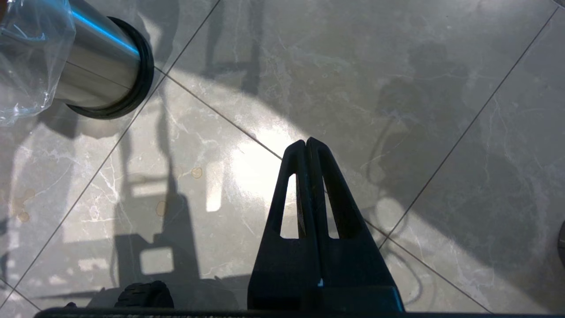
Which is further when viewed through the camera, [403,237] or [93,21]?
[403,237]

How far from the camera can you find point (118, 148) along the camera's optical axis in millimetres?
622

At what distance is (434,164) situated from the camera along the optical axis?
1.911 feet

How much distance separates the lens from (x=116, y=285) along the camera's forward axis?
24.36 inches

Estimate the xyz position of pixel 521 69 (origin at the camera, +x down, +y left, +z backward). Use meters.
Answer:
(-0.190, -0.488, -0.578)

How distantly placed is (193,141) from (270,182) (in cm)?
18.8

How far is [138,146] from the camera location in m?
0.620

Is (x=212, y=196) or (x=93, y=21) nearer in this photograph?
(x=93, y=21)

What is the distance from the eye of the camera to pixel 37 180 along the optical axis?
630mm

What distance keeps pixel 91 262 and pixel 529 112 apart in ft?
3.249

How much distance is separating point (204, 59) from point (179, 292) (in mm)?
508

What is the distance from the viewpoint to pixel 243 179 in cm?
60.7

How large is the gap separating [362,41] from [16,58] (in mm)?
576

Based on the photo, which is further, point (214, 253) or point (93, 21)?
point (214, 253)

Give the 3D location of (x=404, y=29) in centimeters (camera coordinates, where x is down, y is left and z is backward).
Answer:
(-27.7, -24.9, -59.0)

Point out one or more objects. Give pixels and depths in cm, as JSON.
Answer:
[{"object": "trash bin", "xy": [104, 66], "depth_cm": 50.3}]

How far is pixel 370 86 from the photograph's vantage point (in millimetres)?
593

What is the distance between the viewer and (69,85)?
464 mm
